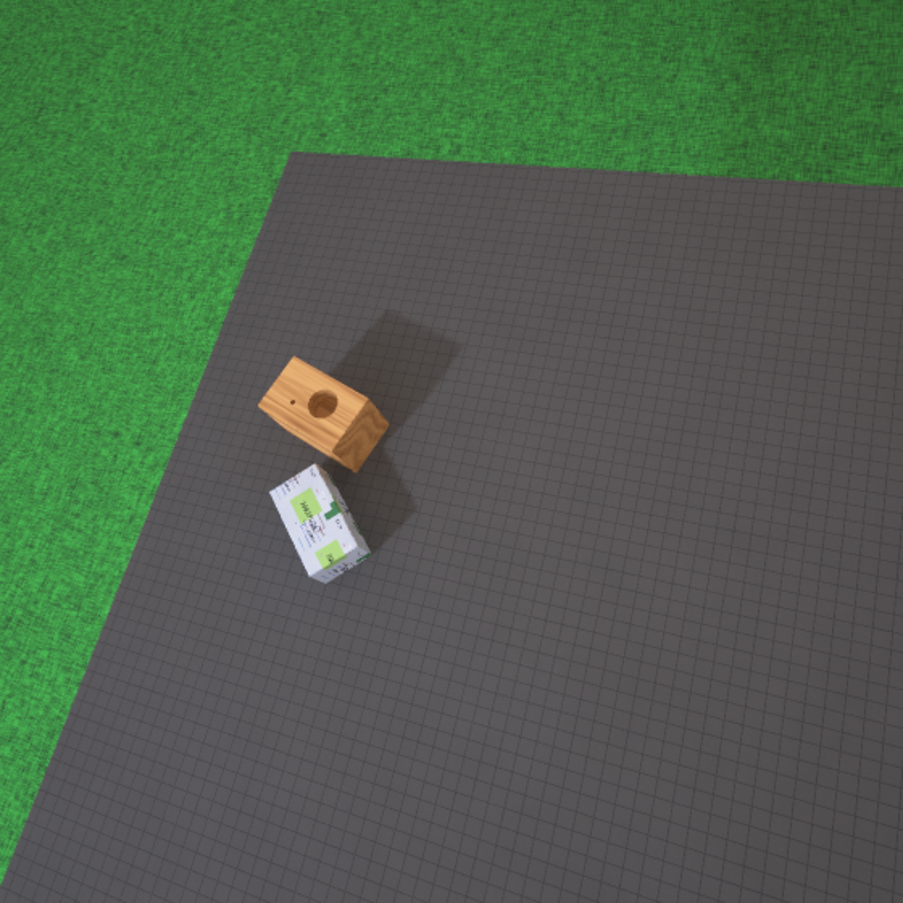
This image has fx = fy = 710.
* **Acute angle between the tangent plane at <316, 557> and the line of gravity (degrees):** 90
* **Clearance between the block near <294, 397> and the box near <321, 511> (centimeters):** 1.4
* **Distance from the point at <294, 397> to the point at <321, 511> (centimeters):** 10.1
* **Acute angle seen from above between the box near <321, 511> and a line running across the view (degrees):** 60
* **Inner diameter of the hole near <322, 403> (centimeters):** 2.7
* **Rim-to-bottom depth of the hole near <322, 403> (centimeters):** 1.8
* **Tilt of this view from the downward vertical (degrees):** 24
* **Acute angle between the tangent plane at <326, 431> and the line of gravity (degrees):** 90
